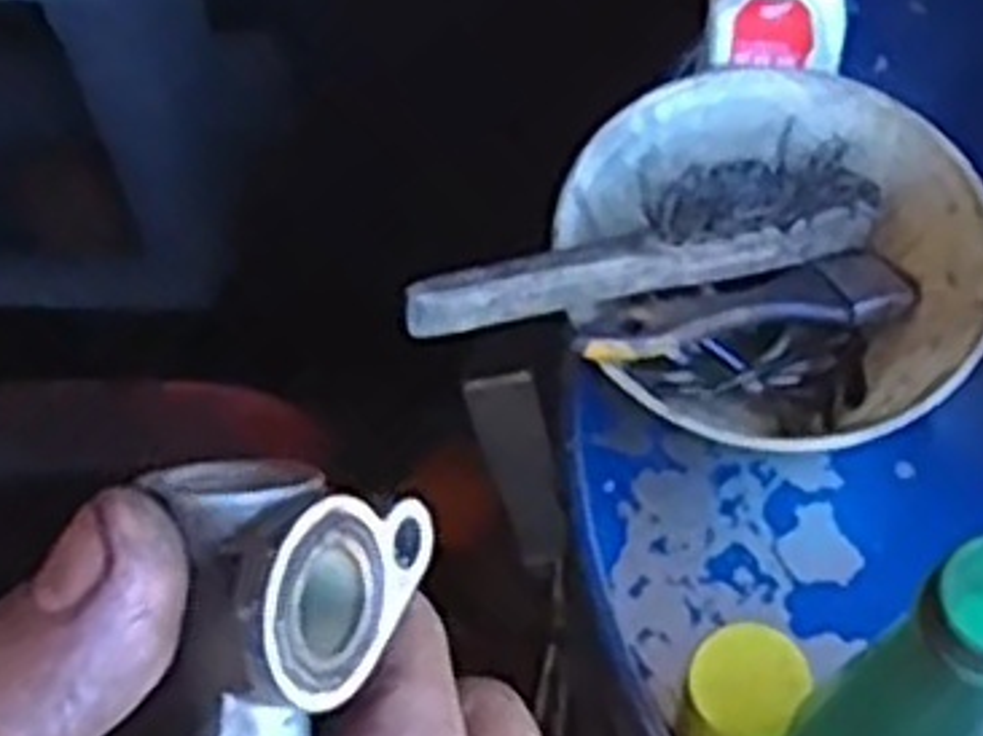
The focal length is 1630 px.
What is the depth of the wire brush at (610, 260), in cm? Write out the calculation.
Edges: (403, 317), (871, 224)
Physical size parallel to the image plane ~ 16.6 cm
Apparent size = sqrt((871 - 403)**2 + (317 - 224)**2) = 477 px
Distance from the camera = focal length * physical size / apparent size = 1630 * 16.6 / 477 = 56.7 cm
